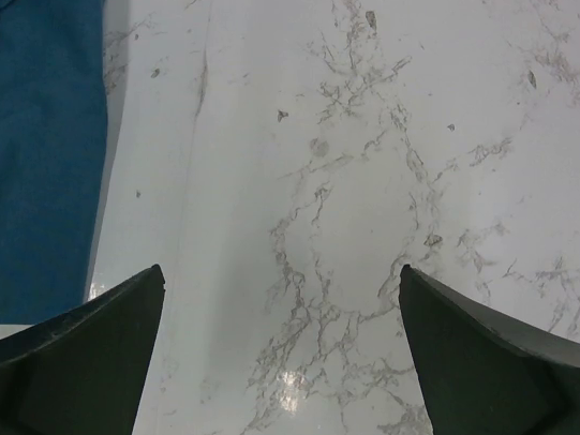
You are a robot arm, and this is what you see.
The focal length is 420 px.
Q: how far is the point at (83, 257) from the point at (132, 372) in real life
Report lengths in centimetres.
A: About 13.3 centimetres.
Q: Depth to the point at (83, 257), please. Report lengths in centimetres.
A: About 23.0 centimetres.
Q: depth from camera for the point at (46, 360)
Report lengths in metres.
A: About 0.077 metres.
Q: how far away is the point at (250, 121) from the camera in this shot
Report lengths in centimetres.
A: About 27.0 centimetres.
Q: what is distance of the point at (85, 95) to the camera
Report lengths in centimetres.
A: About 23.5 centimetres.
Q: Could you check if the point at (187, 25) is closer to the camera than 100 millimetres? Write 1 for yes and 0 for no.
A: 0
